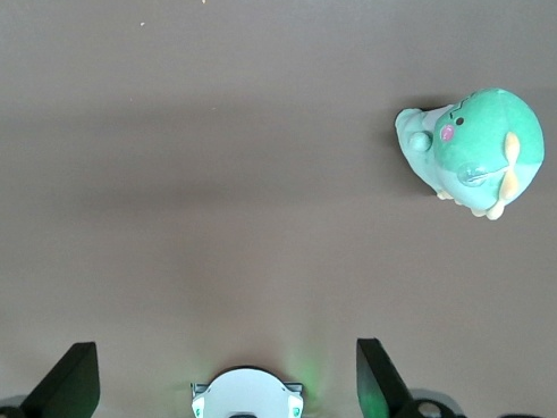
> Can you tell how far the point at (368, 49) is from the camera? Report lengths in cm.
55.2
> Estimate how far from the lens the point at (397, 293) is. Report lengths in cm.
69.2
> If you stretched a string from the point at (258, 85) straight to the point at (421, 173), how long would it be? Report lengths in cm.
23.6
> How far off is the point at (258, 85) from whoever took this picture? Report lengths in cm.
56.6
> Distance of the point at (441, 76) from the lens? Report lengths in cm.
56.7
> Depth of the point at (481, 310) from the viewer? Report lengths in cm.
70.6
> Let me know the depth of the point at (238, 77). Report lengths in cm.
56.2
